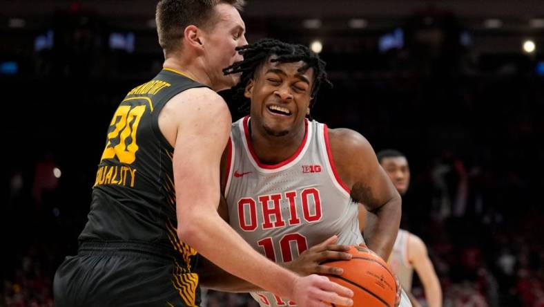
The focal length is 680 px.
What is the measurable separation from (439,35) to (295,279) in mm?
14582

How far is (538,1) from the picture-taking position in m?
16.5

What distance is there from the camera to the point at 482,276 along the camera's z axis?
11.2m

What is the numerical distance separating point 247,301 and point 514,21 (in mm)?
11135

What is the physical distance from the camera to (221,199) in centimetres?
312

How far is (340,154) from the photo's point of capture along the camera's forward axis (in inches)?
124

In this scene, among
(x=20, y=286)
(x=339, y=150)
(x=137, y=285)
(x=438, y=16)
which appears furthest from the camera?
(x=438, y=16)

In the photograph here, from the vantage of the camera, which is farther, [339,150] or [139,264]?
[339,150]

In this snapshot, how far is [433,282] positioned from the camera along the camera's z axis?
6.04m

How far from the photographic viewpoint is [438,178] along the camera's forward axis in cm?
1351

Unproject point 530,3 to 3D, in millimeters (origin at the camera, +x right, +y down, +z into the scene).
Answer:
(6262, -3637, 16531)

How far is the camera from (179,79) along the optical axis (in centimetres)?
271

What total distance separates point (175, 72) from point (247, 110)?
70 centimetres

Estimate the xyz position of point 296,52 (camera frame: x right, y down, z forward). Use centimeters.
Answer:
(11, -45, 302)

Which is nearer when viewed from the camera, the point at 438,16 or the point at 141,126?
the point at 141,126

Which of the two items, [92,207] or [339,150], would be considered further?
[339,150]

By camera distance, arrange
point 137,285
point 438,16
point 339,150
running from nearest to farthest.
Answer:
point 137,285
point 339,150
point 438,16

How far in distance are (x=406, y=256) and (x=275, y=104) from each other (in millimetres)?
3496

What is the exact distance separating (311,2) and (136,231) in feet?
48.6

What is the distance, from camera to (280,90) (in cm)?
297

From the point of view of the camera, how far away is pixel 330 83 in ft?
10.6

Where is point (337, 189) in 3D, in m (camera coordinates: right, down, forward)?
(0.30, 0.16, 3.11)

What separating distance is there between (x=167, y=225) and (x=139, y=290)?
256 mm
